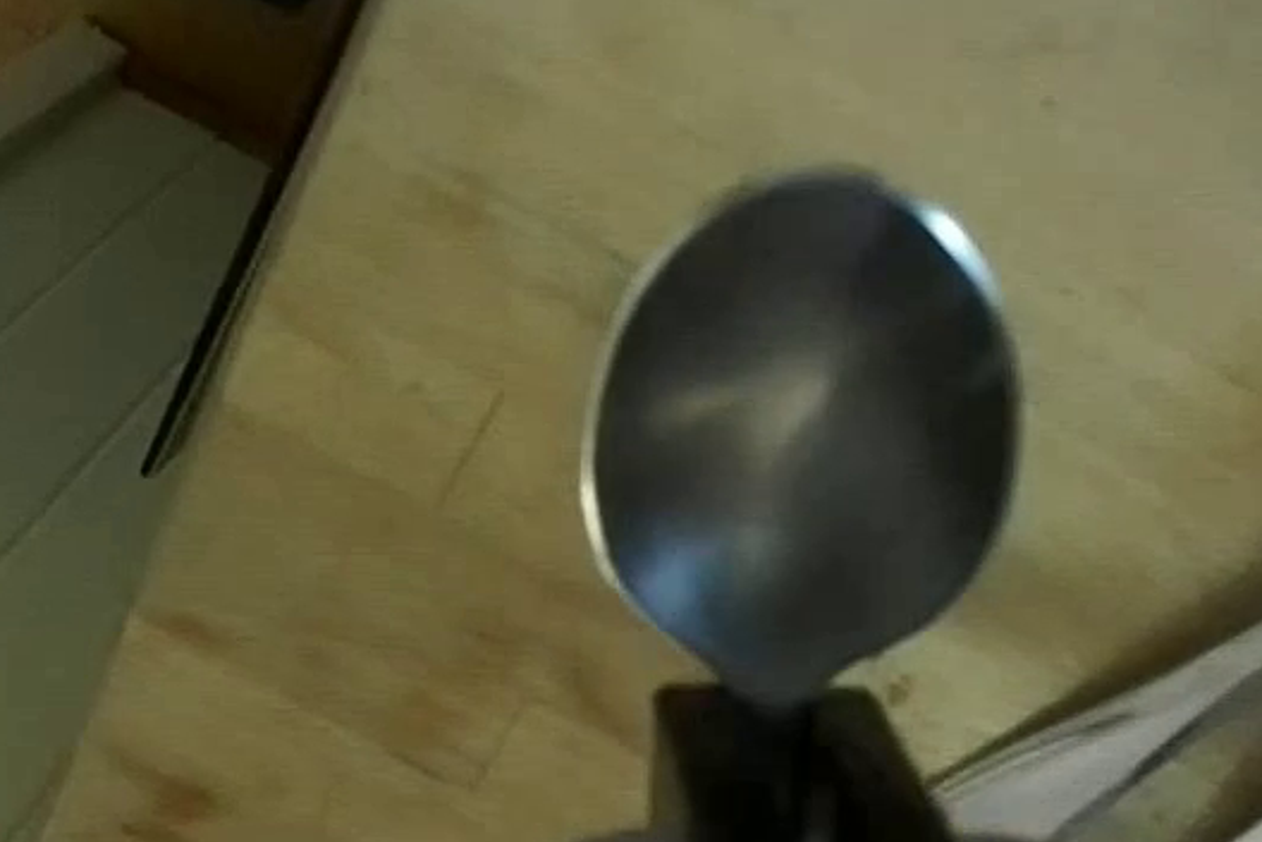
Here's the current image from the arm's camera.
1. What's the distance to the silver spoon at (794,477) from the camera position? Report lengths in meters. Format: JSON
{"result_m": 0.156}
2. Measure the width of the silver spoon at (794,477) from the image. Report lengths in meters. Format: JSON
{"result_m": 0.043}
